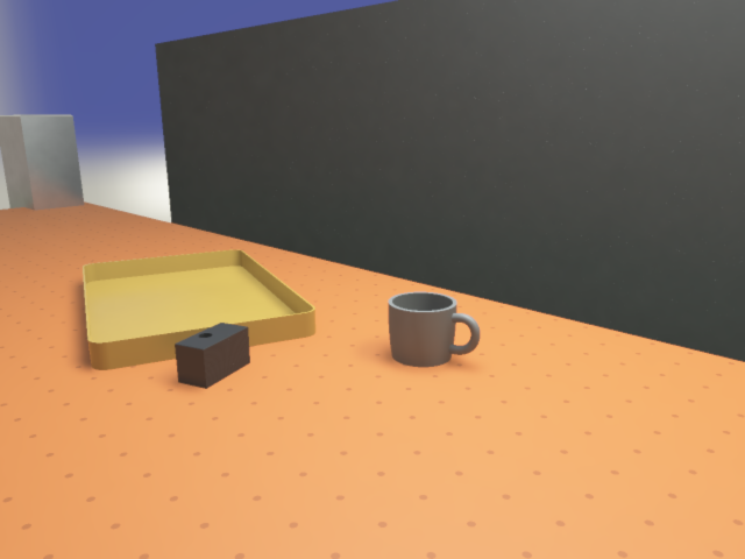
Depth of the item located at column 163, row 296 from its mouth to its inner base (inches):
1.1 inches
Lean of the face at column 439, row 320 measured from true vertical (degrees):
1°
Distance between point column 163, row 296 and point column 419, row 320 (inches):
17.3 inches
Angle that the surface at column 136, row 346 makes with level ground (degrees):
90°
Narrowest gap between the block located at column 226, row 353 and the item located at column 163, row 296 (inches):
0.8 inches
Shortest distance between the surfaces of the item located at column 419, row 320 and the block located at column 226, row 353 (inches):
5.8 inches
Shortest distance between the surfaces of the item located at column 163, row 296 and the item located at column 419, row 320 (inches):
4.1 inches
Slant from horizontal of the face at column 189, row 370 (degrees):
90°
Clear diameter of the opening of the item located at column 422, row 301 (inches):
2.6 inches
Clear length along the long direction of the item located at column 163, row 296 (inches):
15.0 inches
